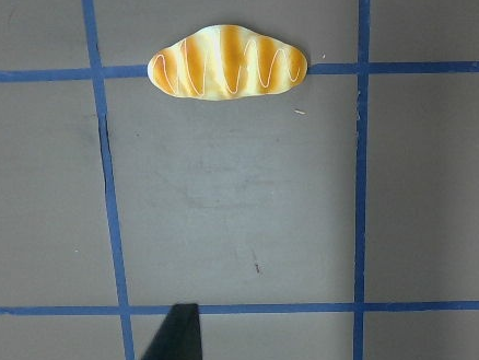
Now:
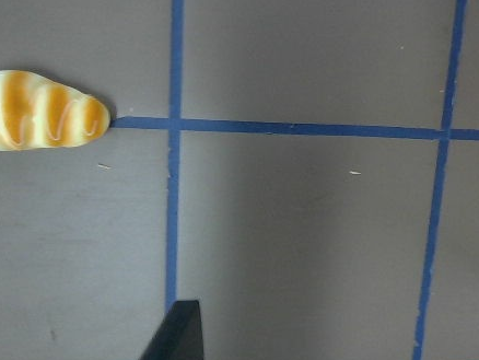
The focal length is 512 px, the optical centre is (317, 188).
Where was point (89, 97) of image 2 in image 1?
[290, 46]
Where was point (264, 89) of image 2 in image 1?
[447, 29]
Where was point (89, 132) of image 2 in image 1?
[293, 79]
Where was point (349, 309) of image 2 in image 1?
out of view
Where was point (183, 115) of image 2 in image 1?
[370, 59]
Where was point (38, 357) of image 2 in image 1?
[243, 288]
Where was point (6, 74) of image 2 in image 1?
[220, 29]
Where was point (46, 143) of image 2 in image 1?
[256, 91]
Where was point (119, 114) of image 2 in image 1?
[313, 61]
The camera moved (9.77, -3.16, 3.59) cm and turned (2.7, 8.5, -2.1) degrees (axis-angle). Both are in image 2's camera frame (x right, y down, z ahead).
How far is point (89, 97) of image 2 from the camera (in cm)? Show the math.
Match in image 1: (290, 46)
Lens distortion: small
With the camera's turn undone = (290, 46) rotated by (-2.7, -8.5, 2.1) degrees = (218, 67)
Shift in x = 218 - 89 = 129 px
Pixels from centre = 218 - 317 = -99 px
Depth = (focal length * move right - pixels from centre * move ahead) / shift = (512 * 9.77 - (-99) * 3.59) / 129 = (5002.24 - (-355.41)) / 129 = 5357.65 / 129 = 41.5 cm
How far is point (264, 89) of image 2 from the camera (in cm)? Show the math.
Match in image 1: (447, 29)
Lens distortion: small
With the camera's turn undone = (447, 29) rotated by (-2.7, -8.5, 2.1) degrees = (372, 62)
Shift in x = 372 - 264 = 108 px
Pixels from centre = 372 - 317 = 55 px
Depth = (focal length * move right - pixels from centre * move ahead) / shift = (512 * 9.77 - 55 * 3.59) / 108 = (5002.24 - 197.45) / 108 = 4804.79 / 108 = 44.5 cm
